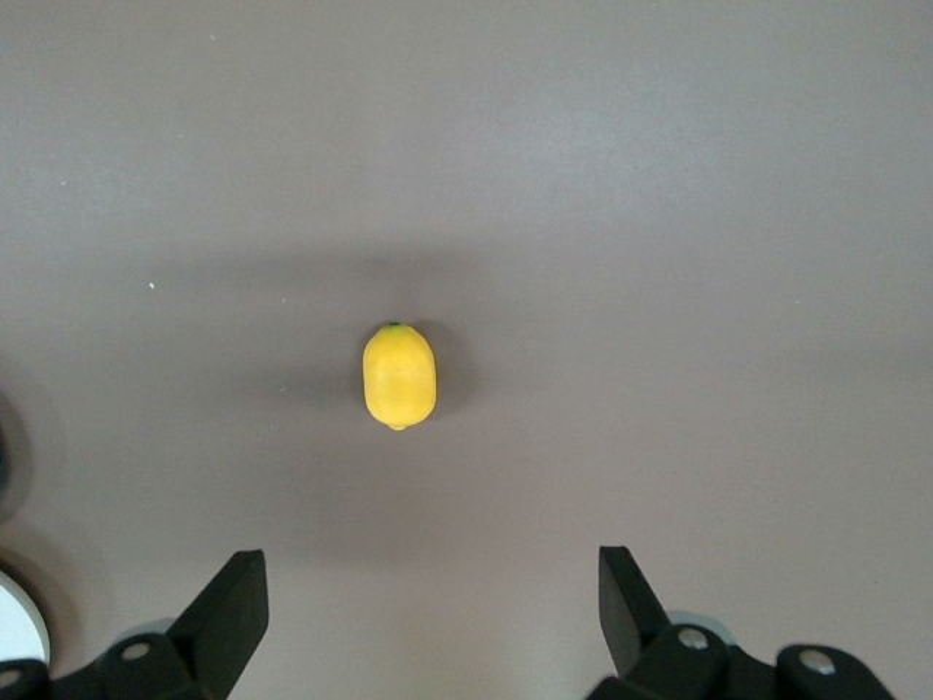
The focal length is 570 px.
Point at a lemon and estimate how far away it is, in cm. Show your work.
Location: (400, 378)
Endpoints: (395, 322), (403, 427)
Size in pixels = sqrt((403 - 395)^2 + (427 - 322)^2) = 105 px
Physical size: about 8.6 cm
Distance from the camera = focal length * physical size / size in pixels = 570 * 8.6 / 105 = 46.7 cm
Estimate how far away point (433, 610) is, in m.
0.573
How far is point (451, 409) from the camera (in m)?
0.515
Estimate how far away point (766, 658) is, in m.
0.571
